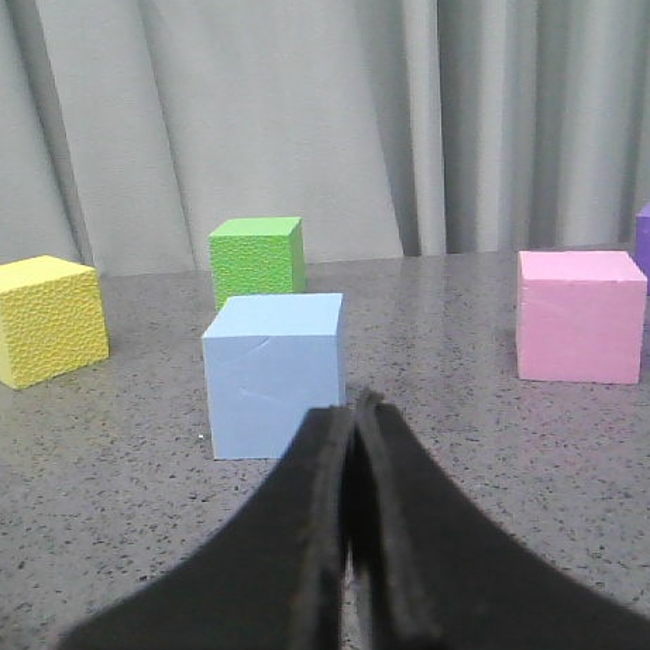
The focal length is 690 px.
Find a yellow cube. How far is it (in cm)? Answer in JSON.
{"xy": [33, 320], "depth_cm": 40.3}
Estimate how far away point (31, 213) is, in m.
0.61
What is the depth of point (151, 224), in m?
0.62
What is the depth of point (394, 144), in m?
0.64
